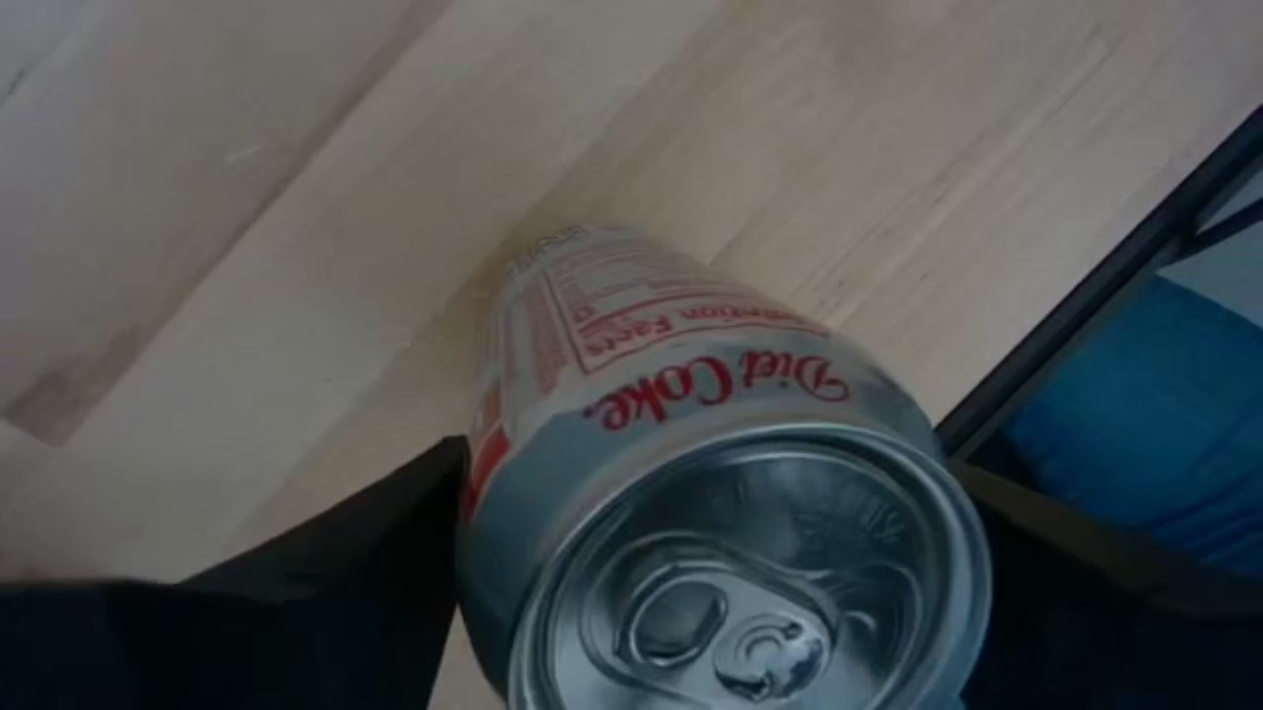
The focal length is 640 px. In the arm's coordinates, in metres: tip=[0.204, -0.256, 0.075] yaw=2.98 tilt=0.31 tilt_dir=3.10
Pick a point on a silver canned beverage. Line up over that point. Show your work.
Silver canned beverage: pixel (721, 555)
Going straight down, the gripper lands at: (694, 472)
Gap right in the image ≈ -0.013 m (measured in the arm's xy plane; from this camera angle, the point appears right of the landing spot)
Gap up in the image ≈ 0.011 m (measured in the arm's xy plane; from this camera angle, the point appears below the landing spot)
Image right, in the arm's axes = (cos(yaw), sin(yaw)) = (cos(2.98), sin(2.98)) = (-0.987, 0.161)
Image up, in the arm's axes = (-sin(yaw), cos(yaw)) = (-0.161, -0.987)
Move = gap right × image right + gap up × image up = -0.013 × (-0.987, 0.161) + 0.011 × (-0.161, -0.987) = (0.011, -0.013) m
Goal = tip + move = (0.204, -0.256) + (0.011, -0.013) = (0.215, -0.269) m
Length of the move = √(0.011² + (-0.013)²) = 0.017 m
Lined up before moving (within 0.02 m)? 0.017 < 0.02, so yes
